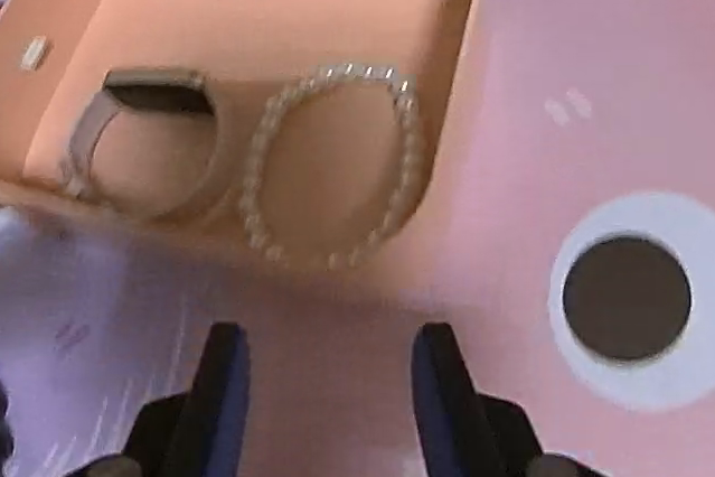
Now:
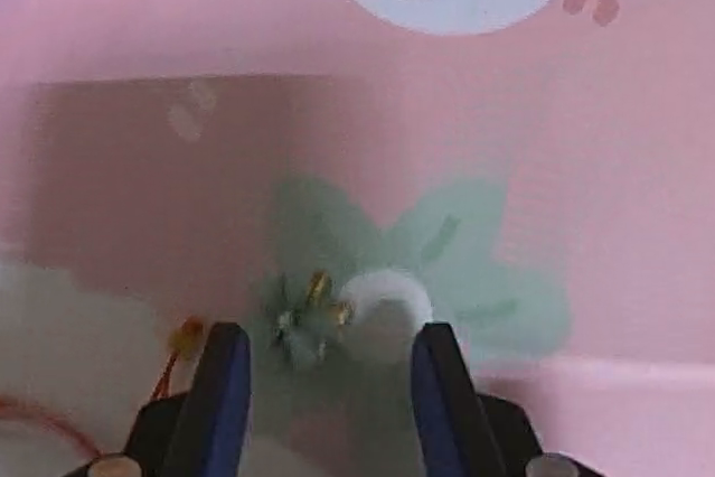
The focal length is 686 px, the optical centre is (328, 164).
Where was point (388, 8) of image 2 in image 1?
[596, 377]
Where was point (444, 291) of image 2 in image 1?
out of view
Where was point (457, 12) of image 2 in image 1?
[653, 386]
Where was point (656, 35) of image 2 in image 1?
out of view
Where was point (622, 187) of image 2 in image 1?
out of view
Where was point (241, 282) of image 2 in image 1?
out of view
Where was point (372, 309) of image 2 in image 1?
out of view
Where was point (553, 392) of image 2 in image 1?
out of view
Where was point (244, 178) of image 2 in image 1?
out of view
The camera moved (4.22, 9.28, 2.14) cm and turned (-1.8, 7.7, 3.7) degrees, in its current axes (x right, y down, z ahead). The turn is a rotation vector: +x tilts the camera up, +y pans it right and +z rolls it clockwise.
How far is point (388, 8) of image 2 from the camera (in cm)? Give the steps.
In image 1: (596, 377)
Lens distortion: too large to triangulate
Depth by eye ≈ 17.4 cm
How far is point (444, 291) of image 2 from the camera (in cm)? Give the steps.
In image 1: out of view, so can't triangulate
Depth by eye ≈ 14.3 cm
